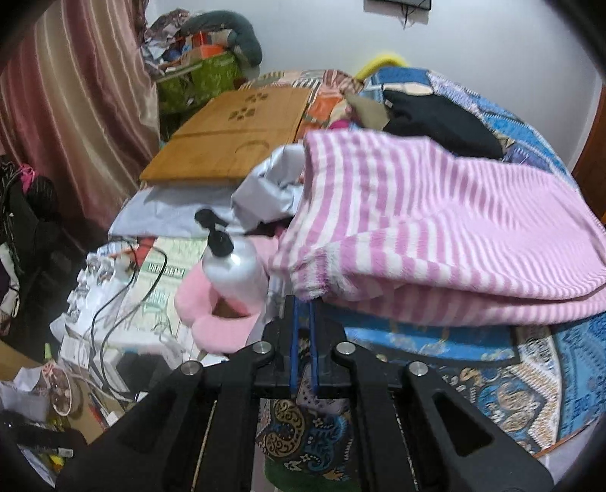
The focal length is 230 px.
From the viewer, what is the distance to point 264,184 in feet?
1.075

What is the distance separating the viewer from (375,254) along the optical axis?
0.115 m

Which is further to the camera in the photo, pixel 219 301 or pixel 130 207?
pixel 130 207

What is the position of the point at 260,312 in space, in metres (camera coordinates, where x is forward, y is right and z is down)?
(0.323, -0.063, 0.098)

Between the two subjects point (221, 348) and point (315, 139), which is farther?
point (221, 348)

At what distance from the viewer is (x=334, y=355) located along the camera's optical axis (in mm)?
74

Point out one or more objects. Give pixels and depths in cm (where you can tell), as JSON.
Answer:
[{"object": "pink-and-white striped pants", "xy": [435, 226]}, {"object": "pink fluffy slipper", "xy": [215, 322], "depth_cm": 30.4}, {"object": "wooden lap tray", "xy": [235, 139], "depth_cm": 45.1}, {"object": "white pump bottle", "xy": [231, 265], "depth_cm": 24.7}]

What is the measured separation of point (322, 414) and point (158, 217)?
50.1cm

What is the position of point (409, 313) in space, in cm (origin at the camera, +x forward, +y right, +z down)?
(12.5, 6.3, 4.1)

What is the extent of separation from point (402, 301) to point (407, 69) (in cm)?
89.6

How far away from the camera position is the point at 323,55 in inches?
45.10

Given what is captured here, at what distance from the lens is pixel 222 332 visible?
0.973 ft

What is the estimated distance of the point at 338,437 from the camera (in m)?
0.089

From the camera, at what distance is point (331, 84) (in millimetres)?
801

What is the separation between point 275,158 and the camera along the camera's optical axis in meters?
0.326

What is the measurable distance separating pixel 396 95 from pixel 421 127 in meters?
0.118

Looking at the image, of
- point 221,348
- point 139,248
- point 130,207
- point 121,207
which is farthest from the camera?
point 121,207

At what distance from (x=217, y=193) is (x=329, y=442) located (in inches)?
17.89
